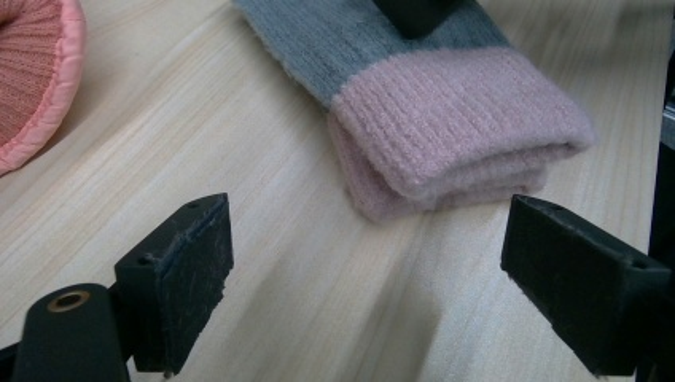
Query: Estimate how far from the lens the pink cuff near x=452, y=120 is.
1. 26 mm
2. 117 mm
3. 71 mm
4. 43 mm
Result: 2
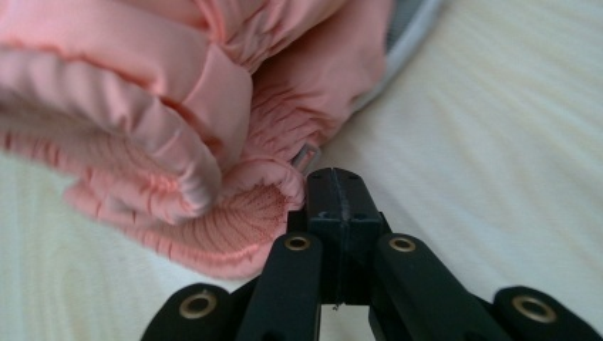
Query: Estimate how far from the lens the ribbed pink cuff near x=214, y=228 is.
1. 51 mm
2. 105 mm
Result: 2
